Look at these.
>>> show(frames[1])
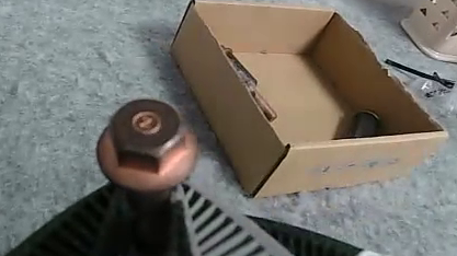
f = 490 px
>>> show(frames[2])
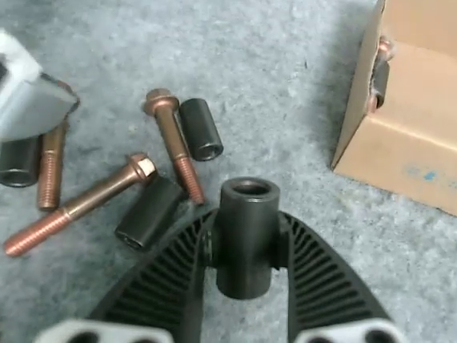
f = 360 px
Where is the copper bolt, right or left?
Left
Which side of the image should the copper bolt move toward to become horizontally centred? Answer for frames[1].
Right
